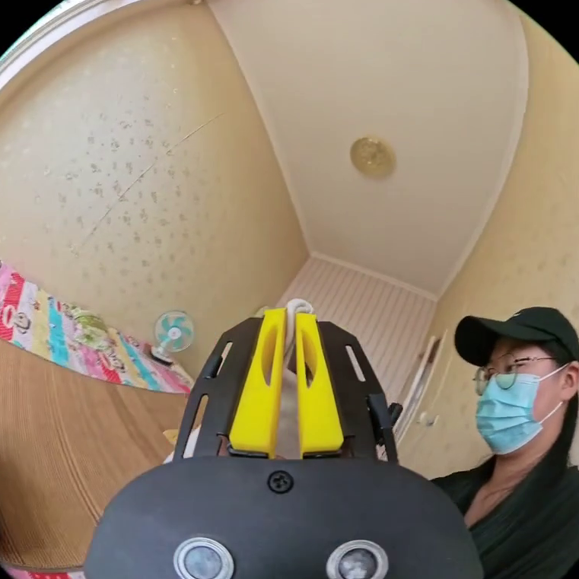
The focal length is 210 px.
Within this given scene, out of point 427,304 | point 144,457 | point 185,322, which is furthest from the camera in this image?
point 427,304

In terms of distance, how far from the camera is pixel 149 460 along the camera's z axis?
0.664 meters

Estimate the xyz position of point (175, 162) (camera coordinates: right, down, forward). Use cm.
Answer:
(-112.6, -129.9, 179.2)

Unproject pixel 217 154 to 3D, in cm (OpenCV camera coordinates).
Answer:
(-80.2, -154.3, 211.0)

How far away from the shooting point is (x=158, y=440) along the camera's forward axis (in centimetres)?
84.4

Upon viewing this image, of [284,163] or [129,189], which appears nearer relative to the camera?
[129,189]

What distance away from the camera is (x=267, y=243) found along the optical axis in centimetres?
327.6

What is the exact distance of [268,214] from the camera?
3.096m

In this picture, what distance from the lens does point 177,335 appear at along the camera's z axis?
6.680 ft

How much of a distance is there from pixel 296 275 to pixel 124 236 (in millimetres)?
3026

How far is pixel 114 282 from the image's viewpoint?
1.659 metres

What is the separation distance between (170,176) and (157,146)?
0.345m

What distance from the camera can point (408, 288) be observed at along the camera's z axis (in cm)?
348.8

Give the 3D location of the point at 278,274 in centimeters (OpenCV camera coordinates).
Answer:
(-19.6, -26.3, 370.2)

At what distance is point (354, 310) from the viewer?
3525mm

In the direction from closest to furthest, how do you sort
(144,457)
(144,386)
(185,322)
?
1. (144,457)
2. (144,386)
3. (185,322)

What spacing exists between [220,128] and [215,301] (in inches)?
84.70

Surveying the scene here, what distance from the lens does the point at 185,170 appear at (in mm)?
1909

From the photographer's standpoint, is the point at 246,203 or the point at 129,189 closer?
the point at 129,189

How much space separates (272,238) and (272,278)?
668 millimetres

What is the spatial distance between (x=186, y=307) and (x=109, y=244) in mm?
1172

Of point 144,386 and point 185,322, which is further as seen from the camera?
point 185,322

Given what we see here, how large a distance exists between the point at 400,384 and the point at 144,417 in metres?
3.122
